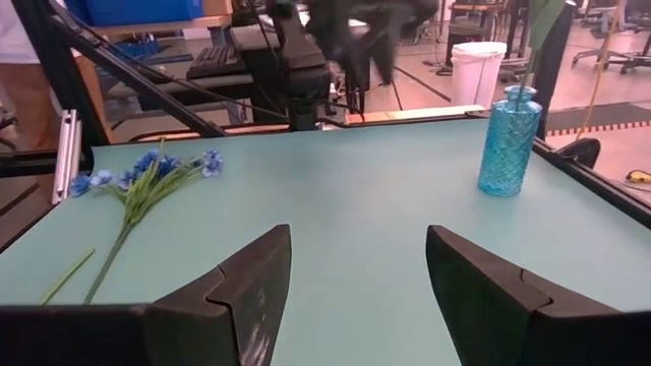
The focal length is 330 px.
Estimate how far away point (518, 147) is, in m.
0.40
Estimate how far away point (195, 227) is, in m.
0.41
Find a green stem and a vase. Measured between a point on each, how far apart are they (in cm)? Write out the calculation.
Green stem: pixel (127, 227), depth ≈ 40.9 cm
Vase: pixel (516, 111), depth ≈ 38.2 cm
Offset in the image plane ≈ 49.0 cm
Depth offset = 40.9 - 38.2 = 2.7 cm
Distance = sqrt(offset in the image plane^2 + depth offset^2) = sqrt(49.0^2 + 2.7^2) = 49.1 cm
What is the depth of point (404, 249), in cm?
35.5
